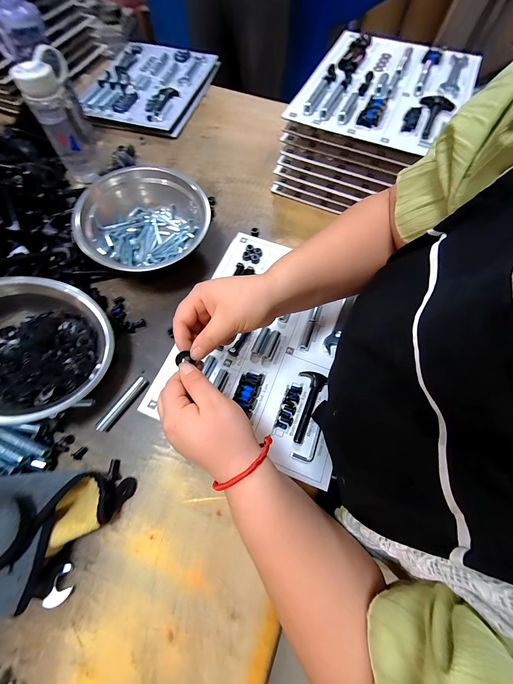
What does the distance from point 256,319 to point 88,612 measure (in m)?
0.380

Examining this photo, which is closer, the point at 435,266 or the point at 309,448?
the point at 435,266

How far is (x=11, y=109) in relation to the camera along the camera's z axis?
2.075ft

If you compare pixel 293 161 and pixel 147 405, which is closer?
pixel 147 405

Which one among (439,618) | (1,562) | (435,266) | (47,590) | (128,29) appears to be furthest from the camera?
(128,29)

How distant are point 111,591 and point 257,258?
1.680 feet

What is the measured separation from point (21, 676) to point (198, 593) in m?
0.192

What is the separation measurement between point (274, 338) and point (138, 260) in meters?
0.285

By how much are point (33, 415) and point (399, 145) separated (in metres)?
0.646

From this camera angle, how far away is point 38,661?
10.12 inches

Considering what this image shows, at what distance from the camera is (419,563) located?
0.156m

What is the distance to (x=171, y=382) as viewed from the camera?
24.4cm

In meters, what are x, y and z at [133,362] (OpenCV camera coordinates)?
(-0.198, 0.031, 0.392)

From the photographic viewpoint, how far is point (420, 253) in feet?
0.728

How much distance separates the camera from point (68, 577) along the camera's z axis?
285mm

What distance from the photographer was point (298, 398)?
1.195 ft

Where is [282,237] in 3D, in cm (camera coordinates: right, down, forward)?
(5.1, -21.0, 49.8)

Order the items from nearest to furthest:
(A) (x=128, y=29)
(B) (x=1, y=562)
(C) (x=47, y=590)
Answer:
(B) (x=1, y=562) < (C) (x=47, y=590) < (A) (x=128, y=29)

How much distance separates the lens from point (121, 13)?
145.4 cm

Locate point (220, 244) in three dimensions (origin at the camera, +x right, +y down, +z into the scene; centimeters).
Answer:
(-7.3, -19.5, 49.4)

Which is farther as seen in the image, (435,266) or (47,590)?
(47,590)

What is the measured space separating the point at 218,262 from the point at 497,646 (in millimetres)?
501

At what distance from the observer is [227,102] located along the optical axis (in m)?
0.696
